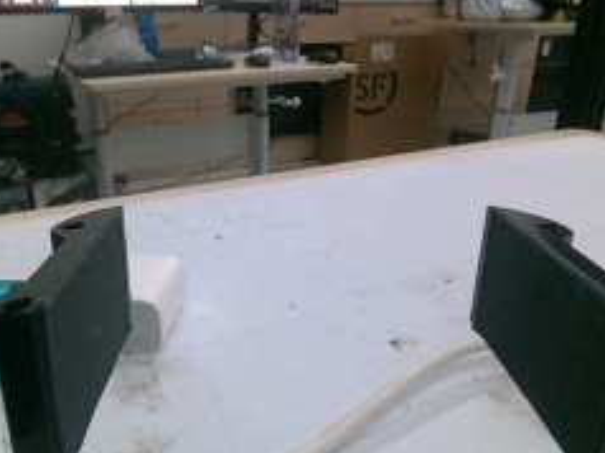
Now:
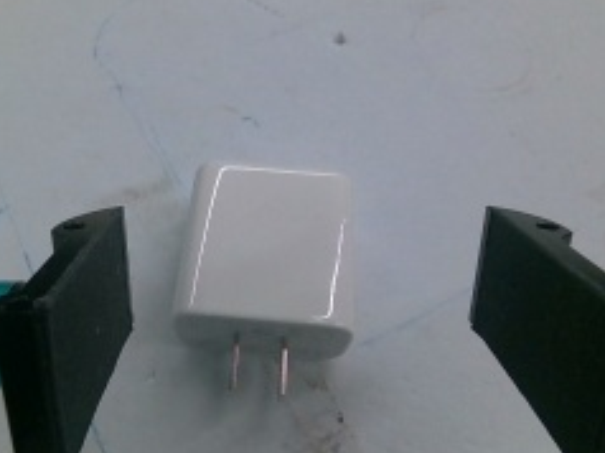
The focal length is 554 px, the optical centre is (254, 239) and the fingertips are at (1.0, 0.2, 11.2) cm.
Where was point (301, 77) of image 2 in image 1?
[188, 251]
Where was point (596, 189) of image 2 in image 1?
[361, 291]
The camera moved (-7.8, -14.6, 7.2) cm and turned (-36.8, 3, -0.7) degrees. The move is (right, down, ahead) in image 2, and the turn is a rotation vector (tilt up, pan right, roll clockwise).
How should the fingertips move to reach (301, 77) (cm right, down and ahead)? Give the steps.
Same point in image 1: (188, 251)
Lens distortion: small
Corrected for the turn = (188, 251) rotated by (36.8, -3, 0.7) degrees = (141, -160)
Parallax in y = -160 - 77 = -237 px
Pixels from centre = -160 - 239 = -399 px
Depth = (focal length × move down - pixels from centre × move ahead) / parallax = (554 × (-14.6) - (-399) × 7.2) / (-237) = (-8088.4 - (-2872.8)) / (-237) = -5215.6 / (-237) = 22.0 cm
Right of the camera = (x - centre x) × depth / focal length = (301 - 254) × 22.0 / 554 = 1.9 cm
Down from the camera = (y - centre y) × depth / focal length = (77 - 239) × 22.0 / 554 = -6.4 cm
From the fingertips = (right, down, depth) - fingertips = (1.9, -6.4, 22.0) - (1.0, 0.2, 11.2) = (0.9, -6.6, 10.8) cm
Would the fingertips close on that exact spot? no
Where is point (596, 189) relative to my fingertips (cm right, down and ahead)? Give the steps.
Same point in image 1: (361, 291)
Lens distortion: small
Corrected for the turn = (361, 291) rotated by (36.8, -3, 0.7) degrees = (347, -97)
Parallax in y = -97 - 189 = -286 px
Pixels from centre = -97 - 239 = -336 px
Depth = (focal length × move down - pixels from centre × move ahead) / parallax = (554 × (-14.6) - (-336) × 7.2) / (-286) = (-8088.4 - (-2419.2)) / (-286) = -5669.2 / (-286) = 19.8 cm
Right of the camera = (x - centre x) × depth / focal length = (596 - 254) × 19.8 / 554 = 12.2 cm
Down from the camera = (y - centre y) × depth / focal length = (189 - 239) × 19.8 / 554 = -1.8 cm
From the fingertips = (right, down, depth) - fingertips = (12.2, -1.8, 19.8) - (1.0, 0.2, 11.2) = (11.2, -2.0, 8.6) cm
Would the fingertips close on that exact spot? no
